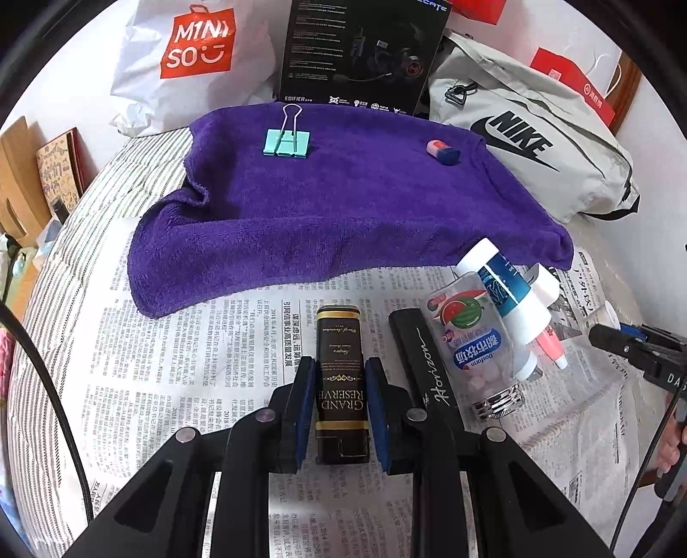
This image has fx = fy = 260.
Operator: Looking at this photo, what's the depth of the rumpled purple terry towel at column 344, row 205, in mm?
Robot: 195mm
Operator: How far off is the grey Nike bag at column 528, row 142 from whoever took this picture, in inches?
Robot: 9.9in
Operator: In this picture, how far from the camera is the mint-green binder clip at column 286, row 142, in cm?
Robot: 21.6cm
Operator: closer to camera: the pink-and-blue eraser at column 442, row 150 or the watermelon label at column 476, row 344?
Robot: The watermelon label
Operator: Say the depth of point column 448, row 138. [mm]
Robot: 284mm
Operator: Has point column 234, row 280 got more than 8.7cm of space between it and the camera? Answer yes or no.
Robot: Yes
